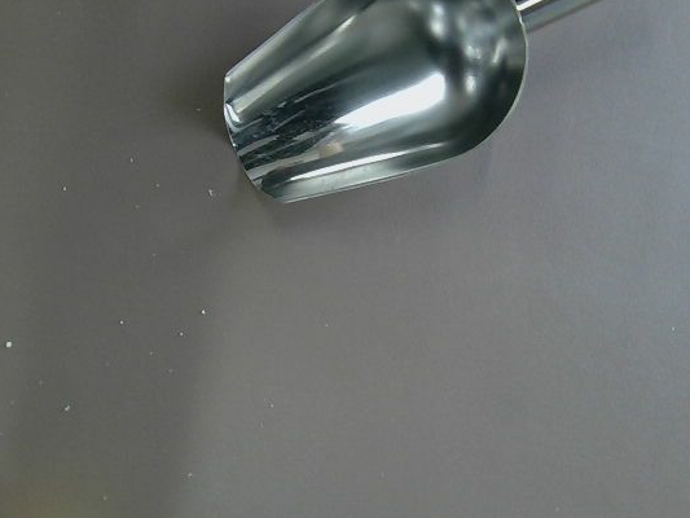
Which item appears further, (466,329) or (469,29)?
(466,329)

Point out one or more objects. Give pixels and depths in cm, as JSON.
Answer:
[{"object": "metal scoop", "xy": [385, 67], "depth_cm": 28.4}]

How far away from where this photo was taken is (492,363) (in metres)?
0.328

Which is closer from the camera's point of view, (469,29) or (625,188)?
(469,29)

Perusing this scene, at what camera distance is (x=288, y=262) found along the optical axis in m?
0.317

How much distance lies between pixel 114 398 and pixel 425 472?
0.171 metres

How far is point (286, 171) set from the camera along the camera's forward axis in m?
0.300

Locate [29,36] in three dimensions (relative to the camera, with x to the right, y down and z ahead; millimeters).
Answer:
(-163, -114, 300)

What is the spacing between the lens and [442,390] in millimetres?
327

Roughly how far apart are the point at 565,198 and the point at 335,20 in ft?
0.502

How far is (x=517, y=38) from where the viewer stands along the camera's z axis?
269 mm

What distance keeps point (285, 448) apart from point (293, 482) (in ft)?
0.062

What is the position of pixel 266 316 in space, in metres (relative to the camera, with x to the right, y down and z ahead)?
(-0.042, 0.031, 0.318)

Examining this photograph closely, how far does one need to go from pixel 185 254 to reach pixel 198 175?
0.138 feet

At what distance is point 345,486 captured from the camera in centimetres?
32.7

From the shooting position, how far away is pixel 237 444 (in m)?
0.322

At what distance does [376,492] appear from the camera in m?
0.329

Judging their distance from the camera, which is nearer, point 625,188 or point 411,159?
point 411,159
